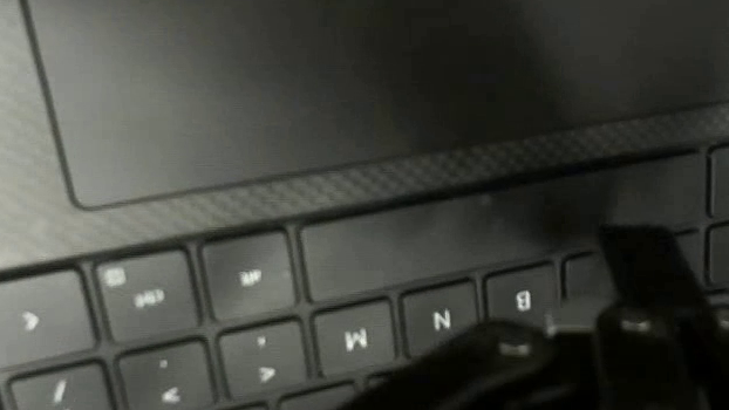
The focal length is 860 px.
* **camera range to the long space bar at (387, 248):** 0.177m
* **the long space bar at (387, 248) span:** 0.093m
